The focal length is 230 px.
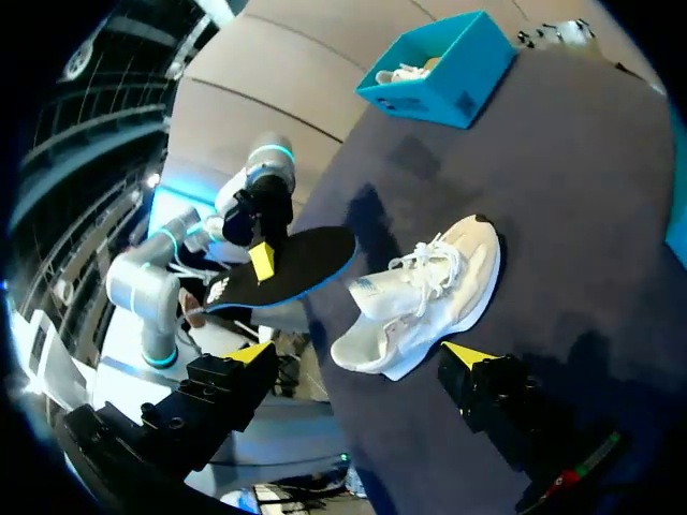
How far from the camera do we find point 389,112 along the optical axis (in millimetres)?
564

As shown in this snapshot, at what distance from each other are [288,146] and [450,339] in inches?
17.83

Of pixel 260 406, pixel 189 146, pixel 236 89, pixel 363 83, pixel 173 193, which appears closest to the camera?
pixel 363 83

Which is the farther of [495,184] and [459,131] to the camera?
[459,131]

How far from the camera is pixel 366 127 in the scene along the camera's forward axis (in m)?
0.71

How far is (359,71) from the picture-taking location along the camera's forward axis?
1298 mm

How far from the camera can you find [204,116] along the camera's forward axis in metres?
1.07

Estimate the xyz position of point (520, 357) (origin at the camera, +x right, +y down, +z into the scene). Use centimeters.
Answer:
(19.9, 11.6, 20.8)

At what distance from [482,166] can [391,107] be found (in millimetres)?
357

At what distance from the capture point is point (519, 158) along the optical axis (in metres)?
0.26

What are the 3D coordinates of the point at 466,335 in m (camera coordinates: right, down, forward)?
(0.151, 0.100, 0.279)

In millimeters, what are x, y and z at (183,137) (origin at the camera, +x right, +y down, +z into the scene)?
(-1370, -984, 1151)

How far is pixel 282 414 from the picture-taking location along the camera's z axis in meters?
0.61

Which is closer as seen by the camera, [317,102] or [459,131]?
[459,131]

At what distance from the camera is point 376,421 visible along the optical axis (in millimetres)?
346

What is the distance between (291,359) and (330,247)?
2.41m

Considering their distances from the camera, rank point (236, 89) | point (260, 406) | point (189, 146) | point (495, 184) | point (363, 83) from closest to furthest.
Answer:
1. point (495, 184)
2. point (363, 83)
3. point (260, 406)
4. point (236, 89)
5. point (189, 146)

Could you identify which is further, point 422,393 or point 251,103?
point 251,103

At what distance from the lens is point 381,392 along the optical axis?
1.185ft

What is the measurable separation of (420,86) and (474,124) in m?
0.14

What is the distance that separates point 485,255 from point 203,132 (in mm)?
1887

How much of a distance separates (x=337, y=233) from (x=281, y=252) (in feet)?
0.24

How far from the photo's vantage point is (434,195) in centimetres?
39.5
